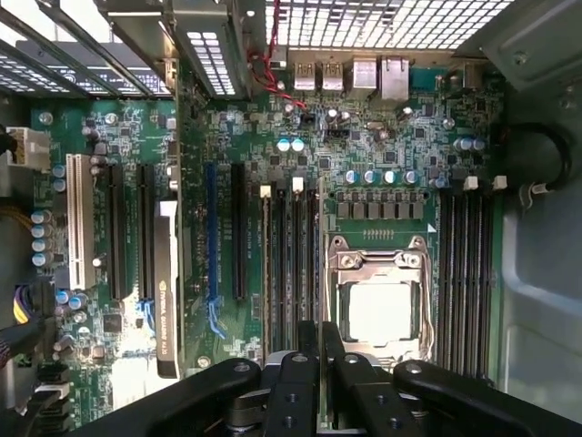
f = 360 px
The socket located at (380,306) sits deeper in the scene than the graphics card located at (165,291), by 7.0 centimetres.
